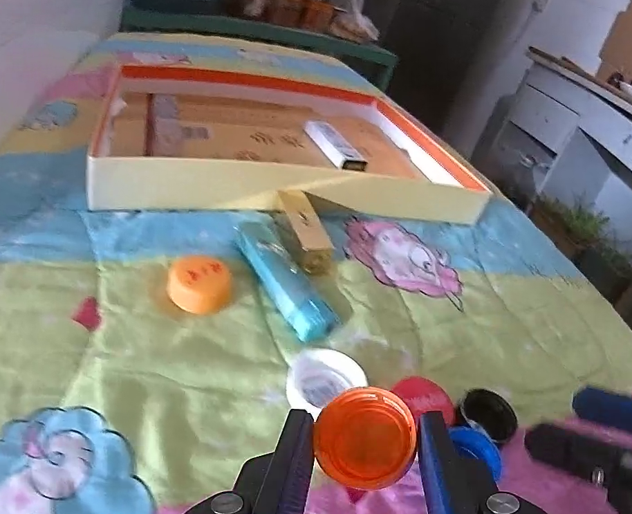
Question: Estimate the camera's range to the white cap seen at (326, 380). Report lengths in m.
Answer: That's 0.170 meters.

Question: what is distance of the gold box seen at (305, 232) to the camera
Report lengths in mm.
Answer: Roughly 235 millimeters from the viewpoint.

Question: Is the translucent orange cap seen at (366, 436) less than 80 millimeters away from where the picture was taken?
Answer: no

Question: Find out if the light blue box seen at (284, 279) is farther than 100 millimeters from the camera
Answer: yes

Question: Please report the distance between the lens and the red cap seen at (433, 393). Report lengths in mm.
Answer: 170 millimeters from the camera.

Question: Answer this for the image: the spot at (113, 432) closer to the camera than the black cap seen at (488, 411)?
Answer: yes

